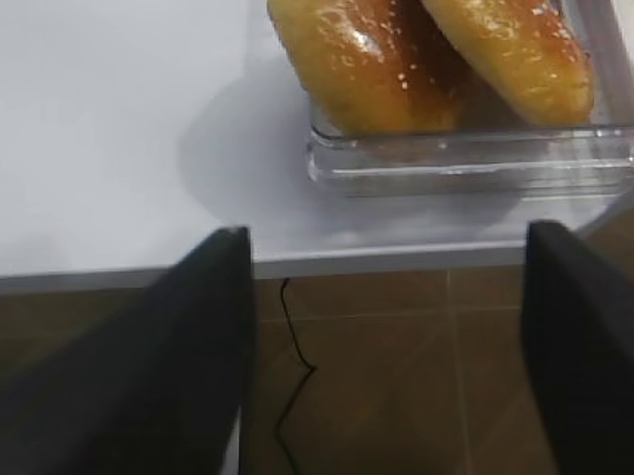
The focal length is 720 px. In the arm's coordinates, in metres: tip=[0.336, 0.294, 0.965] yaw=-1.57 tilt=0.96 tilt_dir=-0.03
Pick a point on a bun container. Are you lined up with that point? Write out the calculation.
Bun container: pixel (336, 134)
Where the gripper would land if lowered straight down: (367, 462)
Error right in the picture ≈ -0.012 m
Error up in the picture ≈ 0.102 m
Picture right, in the arm's axes = (cos(yaw), sin(yaw)) = (cos(-1.57), sin(-1.57)) = (0.001, -1.000)
Picture up, in the arm's axes = (-sin(yaw), cos(yaw)) = (1.000, 0.001)
Move = error right × picture right + error up × picture up = -0.012 × (0.001, -1.000) + 0.102 × (1.000, 0.001) = (0.102, 0.012) m
Target = tip + move = (0.336, 0.294) + (0.102, 0.012) = (0.438, 0.306) m
Length of the move = √(0.102² + 0.012²) = 0.103 m
Lined up (within 0.02 m)? 0.103 ≥ 0.02, so no
